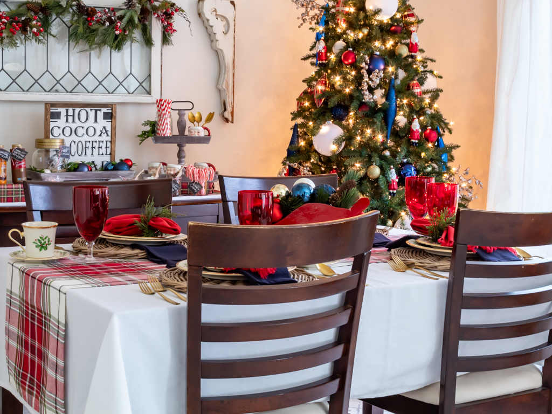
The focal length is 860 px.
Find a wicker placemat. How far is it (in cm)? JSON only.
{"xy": [181, 278], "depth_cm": 188.1}
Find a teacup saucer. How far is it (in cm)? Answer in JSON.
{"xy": [41, 259], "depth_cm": 202.0}
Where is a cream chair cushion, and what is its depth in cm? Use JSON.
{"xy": [484, 385], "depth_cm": 214.4}
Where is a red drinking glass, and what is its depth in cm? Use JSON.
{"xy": [90, 213], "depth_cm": 200.3}
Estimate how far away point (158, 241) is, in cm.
222.7
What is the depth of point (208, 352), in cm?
174.3
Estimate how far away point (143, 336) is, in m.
1.698
